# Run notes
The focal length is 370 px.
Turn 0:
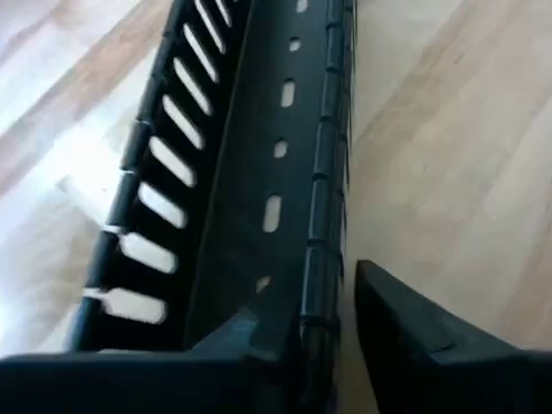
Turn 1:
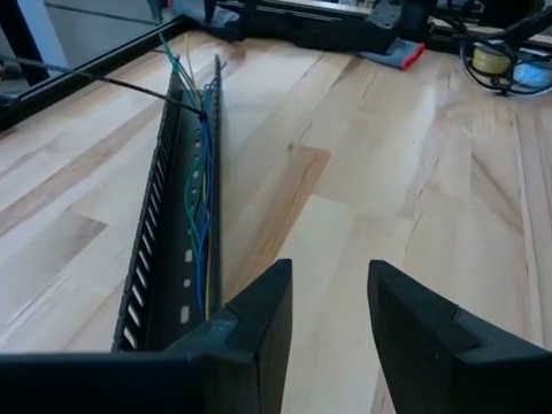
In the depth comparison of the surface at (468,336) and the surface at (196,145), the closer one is the surface at (468,336).
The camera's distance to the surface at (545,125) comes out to 0.44 m.
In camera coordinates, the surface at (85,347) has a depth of 0.25 m.
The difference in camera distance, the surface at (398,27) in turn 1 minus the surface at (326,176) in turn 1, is 0.23 m.
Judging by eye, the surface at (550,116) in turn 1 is 0.45 m from the camera.
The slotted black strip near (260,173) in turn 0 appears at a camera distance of 0.14 m.
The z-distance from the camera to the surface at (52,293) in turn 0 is 0.15 m.
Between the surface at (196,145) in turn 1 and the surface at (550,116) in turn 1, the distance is 0.44 m.
